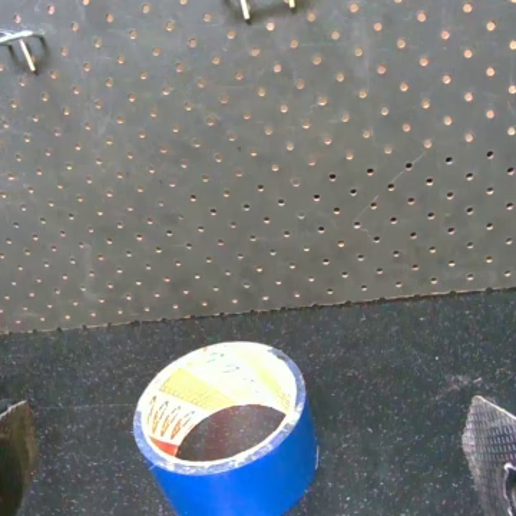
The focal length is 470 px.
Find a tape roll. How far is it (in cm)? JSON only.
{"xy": [225, 435], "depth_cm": 28.2}
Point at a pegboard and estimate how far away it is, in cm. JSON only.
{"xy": [343, 151], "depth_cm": 31.8}
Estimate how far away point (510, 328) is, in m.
0.31
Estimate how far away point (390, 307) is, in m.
0.36
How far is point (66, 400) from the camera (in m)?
0.35
